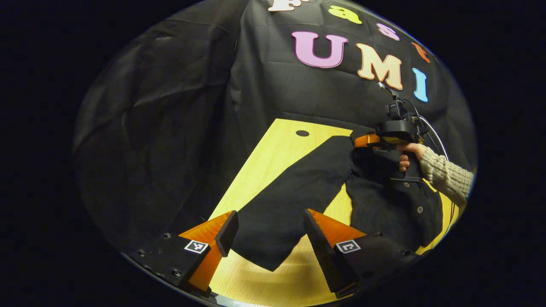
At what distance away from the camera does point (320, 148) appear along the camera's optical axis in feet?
1.306

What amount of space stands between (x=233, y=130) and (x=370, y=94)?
0.846 m

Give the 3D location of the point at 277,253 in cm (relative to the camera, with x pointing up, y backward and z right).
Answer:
(-16.7, -15.0, 0.7)

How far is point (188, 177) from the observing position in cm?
43.3

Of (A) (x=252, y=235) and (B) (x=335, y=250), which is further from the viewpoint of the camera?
(A) (x=252, y=235)

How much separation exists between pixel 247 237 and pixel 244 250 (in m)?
0.027

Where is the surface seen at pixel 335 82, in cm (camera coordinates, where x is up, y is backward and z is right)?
(44.4, -57.7, 33.5)

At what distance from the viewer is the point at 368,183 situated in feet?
0.825

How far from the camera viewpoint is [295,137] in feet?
1.504

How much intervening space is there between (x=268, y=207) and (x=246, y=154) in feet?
2.475

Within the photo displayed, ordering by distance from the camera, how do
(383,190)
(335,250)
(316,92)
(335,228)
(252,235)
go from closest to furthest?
(335,250), (335,228), (252,235), (383,190), (316,92)

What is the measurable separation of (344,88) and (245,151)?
2.567 feet

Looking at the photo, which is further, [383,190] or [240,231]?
[383,190]

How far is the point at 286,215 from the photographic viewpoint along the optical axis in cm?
21.6

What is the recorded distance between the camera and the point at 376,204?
20.3 centimetres

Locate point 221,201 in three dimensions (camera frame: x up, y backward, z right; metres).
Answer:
(-0.105, -0.241, -0.103)

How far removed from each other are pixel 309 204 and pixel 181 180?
42.7cm

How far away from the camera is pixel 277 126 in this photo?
536 millimetres

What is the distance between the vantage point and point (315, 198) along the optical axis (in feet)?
0.808

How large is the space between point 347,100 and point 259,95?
1.691ft

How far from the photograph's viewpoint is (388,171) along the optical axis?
0.279 metres

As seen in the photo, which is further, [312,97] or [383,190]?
[312,97]

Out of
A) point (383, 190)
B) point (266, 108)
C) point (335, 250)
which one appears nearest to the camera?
point (335, 250)
